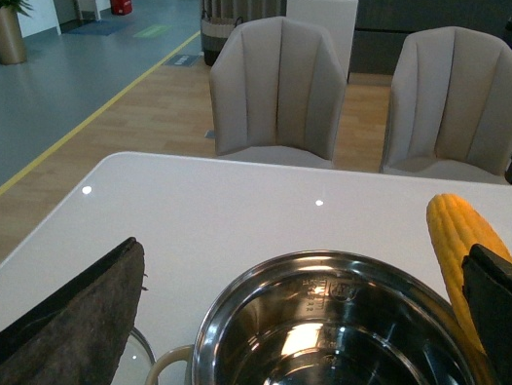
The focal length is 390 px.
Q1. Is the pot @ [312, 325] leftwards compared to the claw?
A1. No

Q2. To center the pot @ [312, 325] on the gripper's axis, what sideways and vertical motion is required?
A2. 4.1 centimetres to the right, 26.9 centimetres down

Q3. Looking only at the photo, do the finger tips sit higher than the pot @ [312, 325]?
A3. Yes

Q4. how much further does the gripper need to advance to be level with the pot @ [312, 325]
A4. 19.0 centimetres

